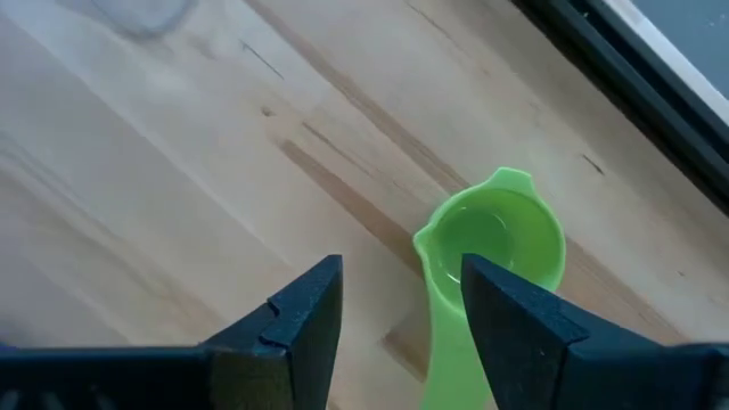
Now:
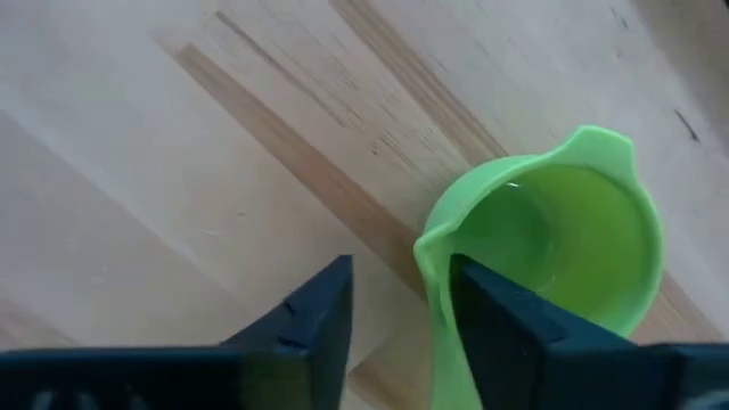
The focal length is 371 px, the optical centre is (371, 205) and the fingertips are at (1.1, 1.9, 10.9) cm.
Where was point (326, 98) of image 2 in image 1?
[360, 163]
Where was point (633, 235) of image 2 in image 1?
[546, 229]
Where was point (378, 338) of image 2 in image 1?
[399, 313]
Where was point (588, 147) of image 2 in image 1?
[504, 179]
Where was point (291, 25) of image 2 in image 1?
[341, 125]
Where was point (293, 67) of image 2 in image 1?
[342, 148]
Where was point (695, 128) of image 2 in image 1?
[598, 165]
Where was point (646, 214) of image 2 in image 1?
[549, 216]
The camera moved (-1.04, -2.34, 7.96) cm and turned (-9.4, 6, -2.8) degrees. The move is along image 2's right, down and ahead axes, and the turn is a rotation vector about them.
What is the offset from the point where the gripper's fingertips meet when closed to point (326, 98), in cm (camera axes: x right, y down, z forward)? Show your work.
In image 1: (360, 163)
Lens distortion: small
With the camera's turn undone = (360, 163) rotated by (9.4, -6, 2.8) degrees = (323, 97)
Disparity in x = 323 − 326 = -3 px, too small to triangulate
Depth ≈ 11.4 cm
Right of the camera = (x − centre x) × depth ÷ focal length = (326 − 371) × 11.4 ÷ 371 = -1.4 cm
Down from the camera = (y − centre y) × depth ÷ focal length = (98 − 205) × 11.4 ÷ 371 = -3.3 cm
Offset = (right, down, depth) − fingertips = (-1.4, -3.3, 11.4) − (1.1, 1.9, 10.9) = (-2.5, -5.2, 0.5) cm
If I closed now, would that point be between the fingertips? no
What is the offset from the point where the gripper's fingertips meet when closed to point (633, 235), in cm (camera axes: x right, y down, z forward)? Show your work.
In image 1: (546, 229)
Lens distortion: small
With the camera's turn undone = (546, 229) rotated by (9.4, -6, 2.8) degrees = (501, 175)
Disparity in x = 501 − 633 = -132 px
Pixels from centre = 501 − 371 = 130 px
Depth = (focal length × move right − pixels from centre × move ahead) ÷ disparity = (371 × (-1.04) − 130 × 7.96) ÷ (-132) = (-385.84 − 1034.8) ÷ (-132) = -1420.64 ÷ (-132) = 10.8 cm
Right of the camera = (x − centre x) × depth ÷ focal length = (633 − 371) × 10.8 ÷ 371 = 7.6 cm
Down from the camera = (y − centre y) × depth ÷ focal length = (235 − 205) × 10.8 ÷ 371 = 0.9 cm
Offset = (right, down, depth) − fingertips = (7.6, 0.9, 10.8) − (1.1, 1.9, 10.9) = (6.5, -1.0, -0.1) cm
If I closed now, would that point be between the fingertips? no
